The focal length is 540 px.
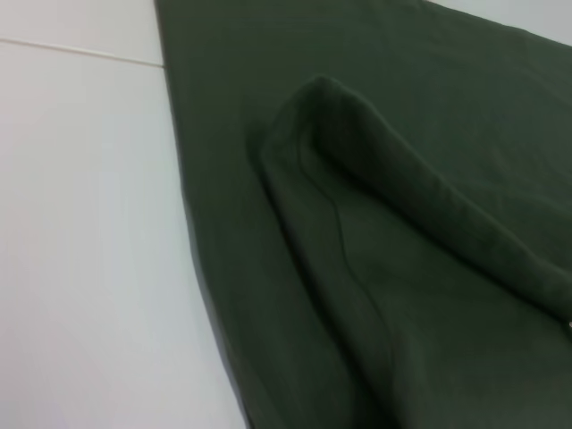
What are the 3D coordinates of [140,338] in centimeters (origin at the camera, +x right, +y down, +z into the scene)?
(-5.2, 4.5, 20.4)

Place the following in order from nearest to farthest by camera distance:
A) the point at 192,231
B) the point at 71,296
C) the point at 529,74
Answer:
1. the point at 71,296
2. the point at 192,231
3. the point at 529,74

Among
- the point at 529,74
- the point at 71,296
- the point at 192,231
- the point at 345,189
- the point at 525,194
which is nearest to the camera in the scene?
the point at 71,296

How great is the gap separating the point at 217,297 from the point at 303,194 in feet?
0.267

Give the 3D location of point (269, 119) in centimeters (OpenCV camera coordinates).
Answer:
(-0.6, -5.6, 31.0)

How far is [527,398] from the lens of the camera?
0.851 ft

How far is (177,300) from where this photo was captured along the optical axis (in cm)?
21.9

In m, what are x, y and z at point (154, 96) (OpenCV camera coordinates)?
(-0.066, -0.064, 0.286)

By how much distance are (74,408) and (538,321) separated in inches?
9.33

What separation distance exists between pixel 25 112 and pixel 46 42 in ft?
0.176

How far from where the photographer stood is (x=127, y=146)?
25.8 cm

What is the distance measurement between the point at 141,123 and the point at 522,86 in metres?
0.354

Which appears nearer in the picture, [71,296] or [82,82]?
[71,296]

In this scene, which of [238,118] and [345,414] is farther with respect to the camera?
[238,118]

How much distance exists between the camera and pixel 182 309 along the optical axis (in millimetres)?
218

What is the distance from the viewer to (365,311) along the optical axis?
0.248 m

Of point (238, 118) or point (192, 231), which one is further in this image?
point (238, 118)

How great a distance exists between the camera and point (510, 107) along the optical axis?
443 mm

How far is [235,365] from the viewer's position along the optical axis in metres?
0.210

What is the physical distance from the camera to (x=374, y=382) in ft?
0.750

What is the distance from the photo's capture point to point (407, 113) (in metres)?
0.373

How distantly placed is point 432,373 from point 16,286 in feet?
0.573

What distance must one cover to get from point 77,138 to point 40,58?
0.179ft
